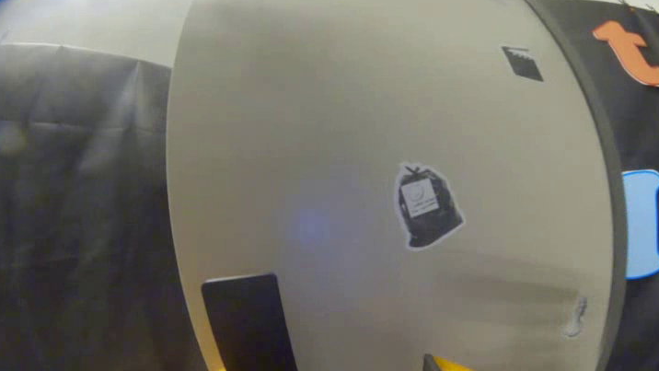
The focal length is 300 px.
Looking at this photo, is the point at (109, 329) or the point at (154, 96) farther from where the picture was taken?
point at (154, 96)
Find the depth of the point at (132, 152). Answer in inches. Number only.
27.9
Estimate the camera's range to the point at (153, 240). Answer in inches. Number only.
27.3
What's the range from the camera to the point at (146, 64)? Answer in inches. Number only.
30.9
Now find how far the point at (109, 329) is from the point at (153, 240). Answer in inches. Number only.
11.6
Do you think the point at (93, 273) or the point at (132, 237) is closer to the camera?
point at (93, 273)
